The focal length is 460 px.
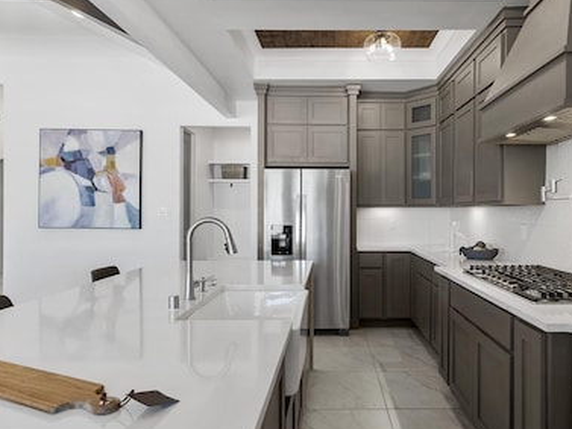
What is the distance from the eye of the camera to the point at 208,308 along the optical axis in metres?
2.02

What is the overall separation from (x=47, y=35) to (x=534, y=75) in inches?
189

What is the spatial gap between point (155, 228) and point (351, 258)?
2.25 m

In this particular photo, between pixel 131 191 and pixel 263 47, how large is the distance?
2198 millimetres

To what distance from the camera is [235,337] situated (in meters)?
1.43

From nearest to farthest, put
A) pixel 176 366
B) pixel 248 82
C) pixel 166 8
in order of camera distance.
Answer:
1. pixel 176 366
2. pixel 166 8
3. pixel 248 82

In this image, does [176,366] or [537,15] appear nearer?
[176,366]

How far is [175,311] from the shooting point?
179 cm

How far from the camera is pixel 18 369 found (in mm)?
1188

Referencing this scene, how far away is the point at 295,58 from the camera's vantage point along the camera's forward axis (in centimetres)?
471

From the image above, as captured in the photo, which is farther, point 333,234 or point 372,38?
point 333,234

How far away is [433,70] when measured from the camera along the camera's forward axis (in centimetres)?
454

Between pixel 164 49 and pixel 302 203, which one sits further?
pixel 302 203

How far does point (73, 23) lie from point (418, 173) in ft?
12.3

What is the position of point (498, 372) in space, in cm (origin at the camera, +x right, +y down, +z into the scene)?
(103, 77, 211)

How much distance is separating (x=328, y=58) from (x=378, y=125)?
0.93 metres

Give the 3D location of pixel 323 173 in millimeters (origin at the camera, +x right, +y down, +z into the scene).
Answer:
(415, -431, 4795)

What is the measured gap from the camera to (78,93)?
5425mm

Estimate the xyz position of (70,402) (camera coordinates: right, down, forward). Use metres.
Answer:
(-0.42, 0.37, 0.95)

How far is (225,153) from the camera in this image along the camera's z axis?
689cm

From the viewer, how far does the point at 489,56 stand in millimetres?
3042

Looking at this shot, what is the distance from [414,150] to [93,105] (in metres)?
3.65

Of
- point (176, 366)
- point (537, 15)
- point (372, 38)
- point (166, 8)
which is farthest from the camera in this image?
point (372, 38)
